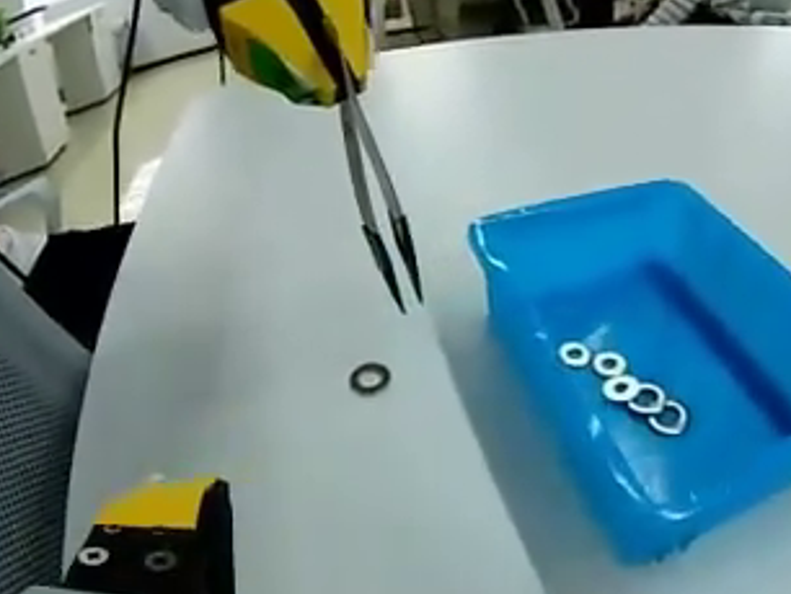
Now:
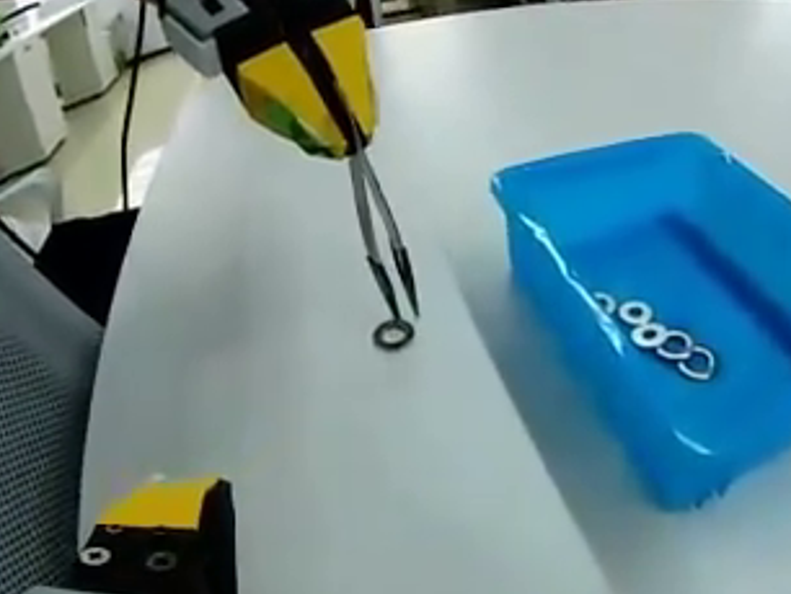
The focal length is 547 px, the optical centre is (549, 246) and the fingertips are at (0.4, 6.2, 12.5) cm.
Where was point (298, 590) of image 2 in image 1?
out of view
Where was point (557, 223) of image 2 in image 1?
[535, 273]
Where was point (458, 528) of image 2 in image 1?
[426, 573]
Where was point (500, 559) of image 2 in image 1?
out of view
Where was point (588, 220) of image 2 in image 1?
[567, 270]
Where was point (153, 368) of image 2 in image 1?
[141, 397]
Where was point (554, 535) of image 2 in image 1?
[520, 585]
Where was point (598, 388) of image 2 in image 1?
[565, 443]
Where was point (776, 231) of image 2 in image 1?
[757, 285]
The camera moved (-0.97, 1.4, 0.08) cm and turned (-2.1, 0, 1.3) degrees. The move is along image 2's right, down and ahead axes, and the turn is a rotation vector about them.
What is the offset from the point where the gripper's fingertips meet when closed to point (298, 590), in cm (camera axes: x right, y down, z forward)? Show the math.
Match in image 1: out of view, so can't triangulate
Depth by eye ≈ 14.3 cm
Right of the camera ≈ -8.4 cm
Down from the camera ≈ 11.6 cm
Offset = (right, down, depth) - fingertips = (-8.4, 11.6, 14.3) - (0.4, 6.2, 12.5) = (-8.8, 5.4, 1.8) cm
Is that point where the fingertips would close? no
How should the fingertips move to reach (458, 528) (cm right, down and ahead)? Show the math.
Match in image 1: (426, 573)
Lens distortion: too large to triangulate
Depth by eye ≈ 16.9 cm
Right of the camera ≈ -3.1 cm
Down from the camera ≈ 9.7 cm
Offset = (right, down, depth) - fingertips = (-3.1, 9.7, 16.9) - (0.4, 6.2, 12.5) = (-3.5, 3.5, 4.4) cm
Is that point where the fingertips would close? no
